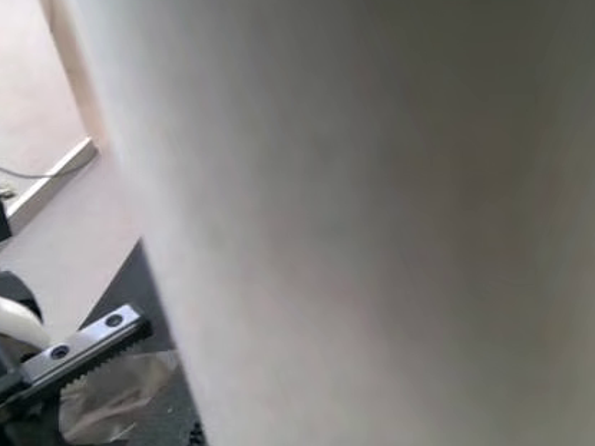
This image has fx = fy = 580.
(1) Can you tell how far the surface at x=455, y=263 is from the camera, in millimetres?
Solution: 45
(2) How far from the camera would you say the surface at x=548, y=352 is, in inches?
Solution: 1.9
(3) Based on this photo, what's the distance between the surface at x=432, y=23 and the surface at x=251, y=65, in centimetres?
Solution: 1.3
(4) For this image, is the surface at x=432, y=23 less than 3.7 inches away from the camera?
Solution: yes
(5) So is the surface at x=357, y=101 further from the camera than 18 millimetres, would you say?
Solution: yes
